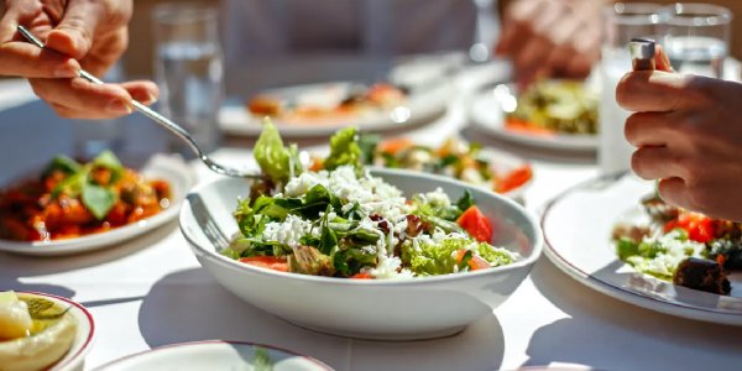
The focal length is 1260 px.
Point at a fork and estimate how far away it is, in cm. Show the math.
Location: (158, 121)
Edge pixels: (17, 27), (257, 178)
Size in the image = √((257 − 17)² + (178 − 27)²) = 284 px
Real size ≈ 20.5 cm
Depth = focal length × real size / size in the image = 1260 × 20.5 / 284 = 91.0 cm
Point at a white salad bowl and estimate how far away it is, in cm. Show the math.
Location: (367, 296)
Edge pixels: (197, 256), (523, 278)
Size in the image = √((523 − 197)² + (278 − 256)²) = 327 px
Real size ≈ 20.1 cm
Depth = focal length × real size / size in the image = 1260 × 20.1 / 327 = 77.4 cm
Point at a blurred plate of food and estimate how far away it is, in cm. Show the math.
Location: (335, 108)
Edge pixels: (219, 115), (447, 100)
Size in the image = √((447 − 219)² + (115 − 100)²) = 228 px
Real size ≈ 23.8 cm
Depth = focal length × real size / size in the image = 1260 × 23.8 / 228 = 131.5 cm
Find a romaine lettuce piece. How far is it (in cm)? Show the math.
Location: (276, 155)
Edge pixels: (264, 124), (288, 178)
Size in the image = √((288 − 264)² + (178 − 124)²) = 59 px
Real size ≈ 4.4 cm
Depth = focal length × real size / size in the image = 1260 × 4.4 / 59 = 94.0 cm
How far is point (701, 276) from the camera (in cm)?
82.6
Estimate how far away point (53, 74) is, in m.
0.862
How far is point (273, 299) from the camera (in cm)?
78.0
